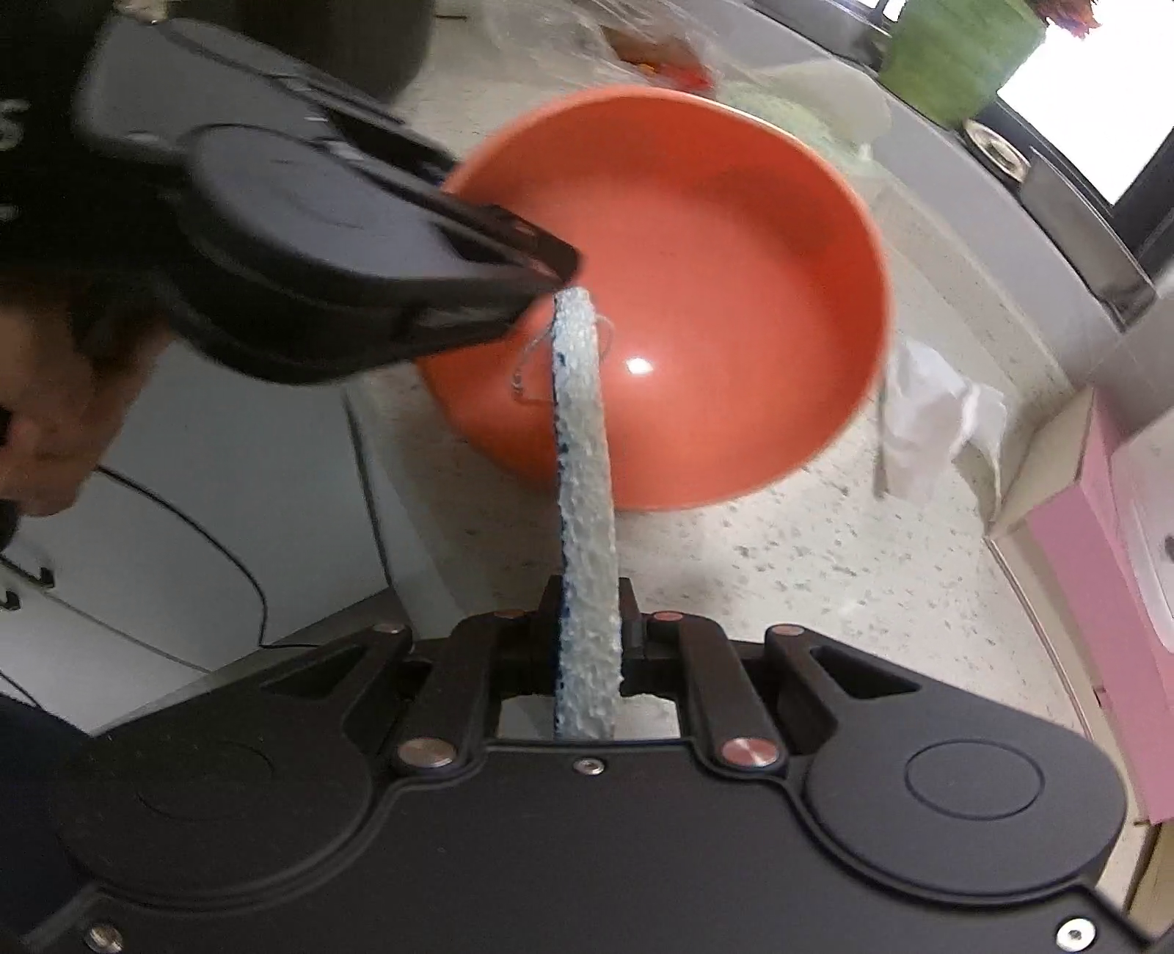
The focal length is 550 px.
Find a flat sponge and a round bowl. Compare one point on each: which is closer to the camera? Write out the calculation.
Flat sponge: pixel (584, 500), depth ≈ 10.2 cm
Round bowl: pixel (720, 243), depth ≈ 17.0 cm
Compare the depths: 10.2 < 17.0
Closer: flat sponge
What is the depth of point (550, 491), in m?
0.20
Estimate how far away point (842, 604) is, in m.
0.20
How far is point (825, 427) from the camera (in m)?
0.17
